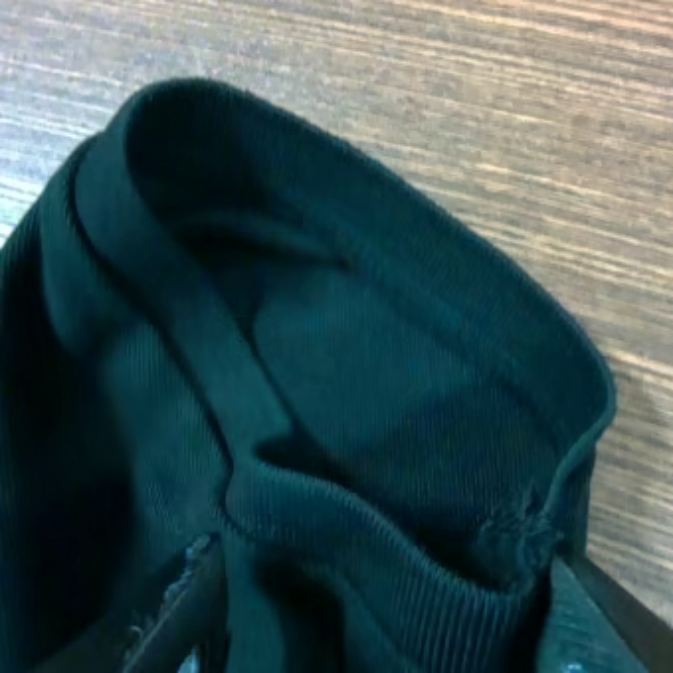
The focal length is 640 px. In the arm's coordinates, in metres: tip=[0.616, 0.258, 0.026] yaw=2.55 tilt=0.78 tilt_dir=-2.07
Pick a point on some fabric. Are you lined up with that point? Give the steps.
Fabric: pixel (254, 365)
Going straight down, the gripper lands at: (392, 565)
Offset right in the picture ≈ -0.030 m
Offset up in the picture ≈ 0.038 m
Picture right, in the arm's axes = (cos(yaw), sin(yaw)) = (cos(2.55), sin(2.55)) = (-0.830, 0.558)
Picture up, in the arm's axes = (-sin(yaw), cos(yaw)) = (-0.558, -0.830)
Move = offset right × picture right + offset up × picture up = -0.030 × (-0.830, 0.558) + 0.038 × (-0.558, -0.830) = (0.004, -0.048) m
Target = tip + move = (0.616, 0.258) + (0.004, -0.048) = (0.620, 0.210) m
Length of the move = √(0.004² + (-0.048)²) = 0.048 m
Lined up (within 0.02 m)? 0.048 ≥ 0.02, so no
